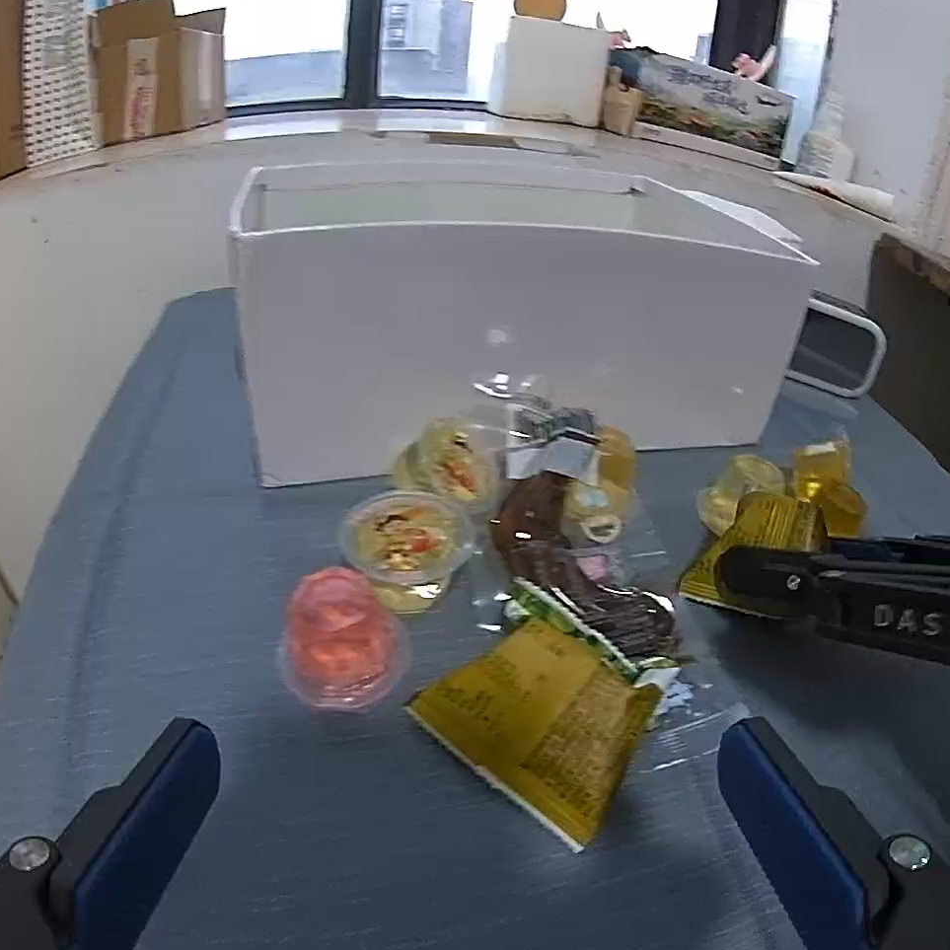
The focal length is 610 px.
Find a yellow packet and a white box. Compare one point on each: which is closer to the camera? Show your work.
Yellow packet: pixel (536, 716), depth ≈ 17.5 cm
White box: pixel (388, 284), depth ≈ 21.7 cm
Compare the depths: 17.5 < 21.7
Closer: yellow packet
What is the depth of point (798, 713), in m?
0.201
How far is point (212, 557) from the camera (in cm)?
23.5
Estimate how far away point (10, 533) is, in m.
0.646
